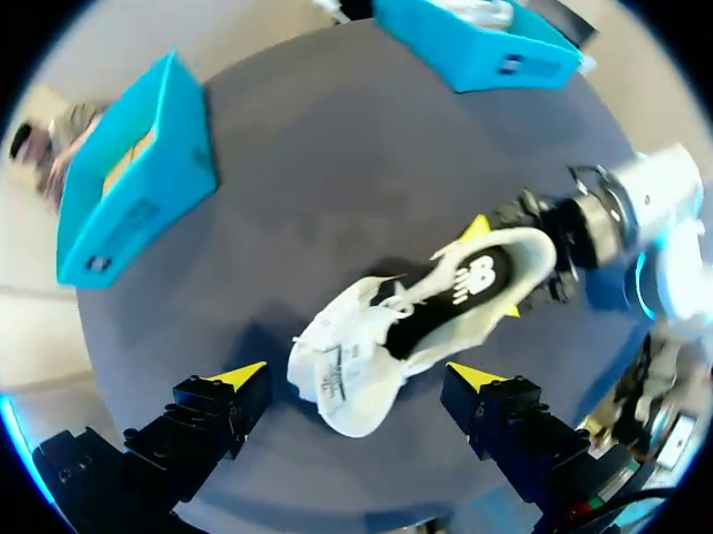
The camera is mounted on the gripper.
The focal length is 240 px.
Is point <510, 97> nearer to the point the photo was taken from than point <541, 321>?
No.
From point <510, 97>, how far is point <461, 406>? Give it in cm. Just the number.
50.5
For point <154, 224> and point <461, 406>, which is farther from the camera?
point <154, 224>
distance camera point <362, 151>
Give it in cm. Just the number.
30.0
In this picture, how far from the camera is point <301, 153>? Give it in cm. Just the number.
30.5
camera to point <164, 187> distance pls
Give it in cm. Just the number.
23.2
